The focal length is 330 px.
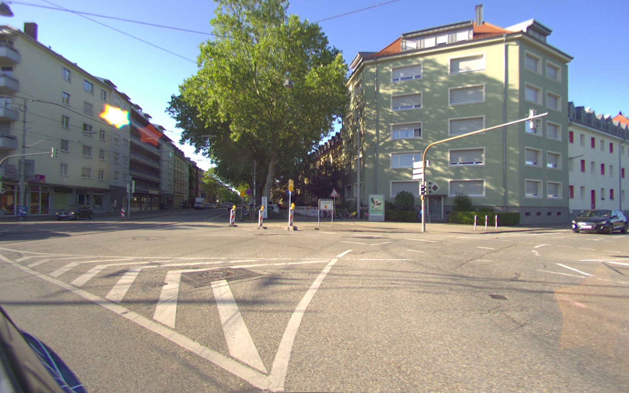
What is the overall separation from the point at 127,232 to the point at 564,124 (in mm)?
40108

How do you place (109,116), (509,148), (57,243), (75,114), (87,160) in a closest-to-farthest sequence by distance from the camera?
(57,243)
(509,148)
(75,114)
(87,160)
(109,116)

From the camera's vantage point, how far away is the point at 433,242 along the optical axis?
9.88 metres

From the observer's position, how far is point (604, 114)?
4211cm

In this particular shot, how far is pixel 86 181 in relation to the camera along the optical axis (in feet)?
138

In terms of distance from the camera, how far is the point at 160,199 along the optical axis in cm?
7318

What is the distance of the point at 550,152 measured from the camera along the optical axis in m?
32.3

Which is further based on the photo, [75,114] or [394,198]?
[75,114]

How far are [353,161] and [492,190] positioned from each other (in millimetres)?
15368

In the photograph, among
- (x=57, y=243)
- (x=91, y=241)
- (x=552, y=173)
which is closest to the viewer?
(x=57, y=243)

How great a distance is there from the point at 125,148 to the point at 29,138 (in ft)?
64.3

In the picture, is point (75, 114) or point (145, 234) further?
point (75, 114)

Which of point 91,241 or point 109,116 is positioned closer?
point 91,241

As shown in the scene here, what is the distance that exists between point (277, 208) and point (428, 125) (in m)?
17.2

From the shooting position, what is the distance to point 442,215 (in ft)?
106

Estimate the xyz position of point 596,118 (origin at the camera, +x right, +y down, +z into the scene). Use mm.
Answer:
(35410, -9254, 40338)

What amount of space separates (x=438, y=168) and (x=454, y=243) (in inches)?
943

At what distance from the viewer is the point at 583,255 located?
825 cm

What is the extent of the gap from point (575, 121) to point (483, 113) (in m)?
12.2

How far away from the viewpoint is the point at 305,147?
1528 inches

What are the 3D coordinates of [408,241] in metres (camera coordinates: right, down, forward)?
(3.02, 1.36, 9.99)

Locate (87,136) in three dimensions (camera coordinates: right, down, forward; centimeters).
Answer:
(-2839, -731, 4186)

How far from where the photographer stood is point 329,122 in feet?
94.5
